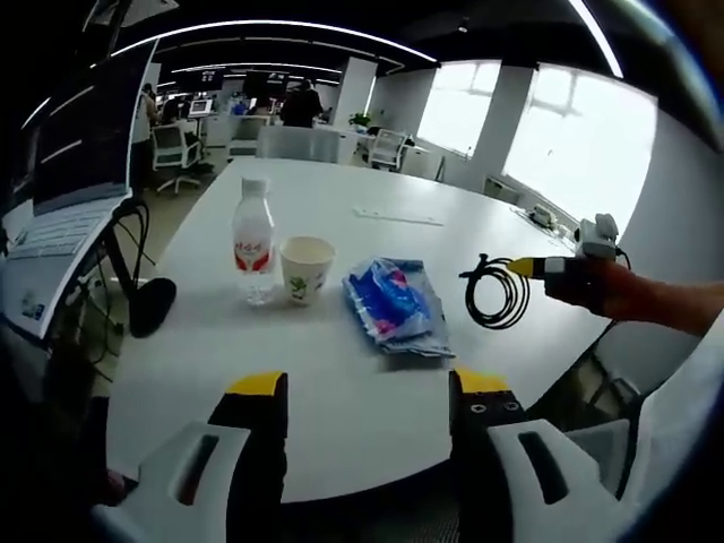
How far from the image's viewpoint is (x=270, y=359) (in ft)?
0.825

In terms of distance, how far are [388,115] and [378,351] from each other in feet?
20.508

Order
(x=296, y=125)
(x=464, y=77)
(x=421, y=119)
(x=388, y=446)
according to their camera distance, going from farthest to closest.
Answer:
(x=421, y=119) → (x=464, y=77) → (x=296, y=125) → (x=388, y=446)

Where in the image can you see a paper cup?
(306, 269)

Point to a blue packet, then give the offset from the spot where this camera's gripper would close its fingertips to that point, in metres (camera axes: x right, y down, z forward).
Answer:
(391, 303), offset (0.034, -0.003, 0.205)

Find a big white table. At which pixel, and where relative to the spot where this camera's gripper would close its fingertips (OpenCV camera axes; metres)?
[373,396], offset (0.008, 0.095, 0.123)

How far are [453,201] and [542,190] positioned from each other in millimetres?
2072

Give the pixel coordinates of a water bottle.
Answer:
[253,241]

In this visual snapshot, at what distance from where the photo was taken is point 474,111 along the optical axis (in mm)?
2898

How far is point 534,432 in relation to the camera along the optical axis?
5.0cm

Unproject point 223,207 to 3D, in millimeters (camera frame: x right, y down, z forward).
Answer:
(-368, -157, 509)

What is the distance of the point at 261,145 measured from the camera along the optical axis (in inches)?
39.01

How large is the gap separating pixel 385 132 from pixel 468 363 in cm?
353.9

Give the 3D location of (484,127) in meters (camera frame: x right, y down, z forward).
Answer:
(1.677, -2.068, 2.722)

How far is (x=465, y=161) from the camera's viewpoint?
3173 millimetres

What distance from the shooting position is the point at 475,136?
2990 mm

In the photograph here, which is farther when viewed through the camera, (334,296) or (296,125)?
(296,125)

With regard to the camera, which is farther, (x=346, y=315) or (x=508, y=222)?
(x=508, y=222)

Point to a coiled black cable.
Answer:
(498, 292)

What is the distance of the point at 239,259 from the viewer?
0.843 feet

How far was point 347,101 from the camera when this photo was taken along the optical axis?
15.591 feet

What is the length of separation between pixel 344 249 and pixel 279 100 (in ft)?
10.781
